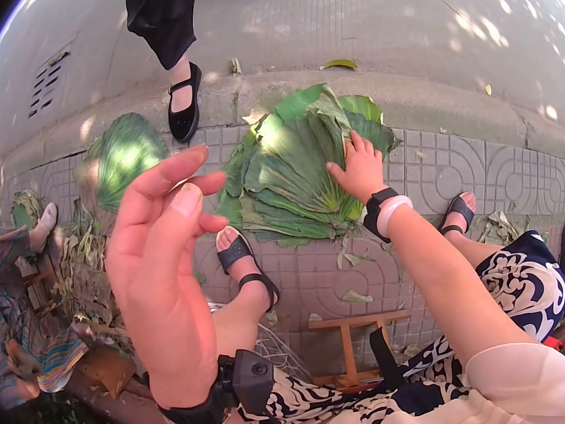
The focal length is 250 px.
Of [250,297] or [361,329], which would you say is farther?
[361,329]

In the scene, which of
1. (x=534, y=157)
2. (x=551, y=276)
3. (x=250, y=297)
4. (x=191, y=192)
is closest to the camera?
(x=191, y=192)

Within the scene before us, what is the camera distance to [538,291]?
176 mm

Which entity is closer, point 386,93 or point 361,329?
point 386,93

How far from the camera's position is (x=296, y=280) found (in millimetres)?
680

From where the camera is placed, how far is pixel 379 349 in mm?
390

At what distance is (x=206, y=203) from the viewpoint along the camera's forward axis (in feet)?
2.200

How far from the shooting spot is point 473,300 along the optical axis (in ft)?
0.654

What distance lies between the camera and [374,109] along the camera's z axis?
510 millimetres

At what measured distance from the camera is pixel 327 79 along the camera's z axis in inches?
25.18

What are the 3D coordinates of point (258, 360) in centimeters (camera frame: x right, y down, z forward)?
(-2.3, 10.7, 16.2)

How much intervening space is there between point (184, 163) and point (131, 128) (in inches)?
27.05

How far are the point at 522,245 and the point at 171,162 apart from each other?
0.458 meters

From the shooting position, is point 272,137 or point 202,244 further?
point 202,244

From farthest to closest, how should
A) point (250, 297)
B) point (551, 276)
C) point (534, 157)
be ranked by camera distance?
point (534, 157) > point (250, 297) > point (551, 276)

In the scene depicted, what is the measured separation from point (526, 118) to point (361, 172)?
822 mm

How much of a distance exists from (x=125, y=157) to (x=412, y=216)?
30.75 inches

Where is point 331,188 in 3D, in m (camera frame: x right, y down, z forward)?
(0.110, -0.053, 0.562)

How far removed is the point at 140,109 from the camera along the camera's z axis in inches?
25.50

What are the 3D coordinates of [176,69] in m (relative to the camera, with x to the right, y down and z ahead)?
(-0.285, -0.348, 0.518)

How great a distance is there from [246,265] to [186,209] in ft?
1.650

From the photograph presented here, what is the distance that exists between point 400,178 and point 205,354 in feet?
2.076

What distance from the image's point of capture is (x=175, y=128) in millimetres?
600
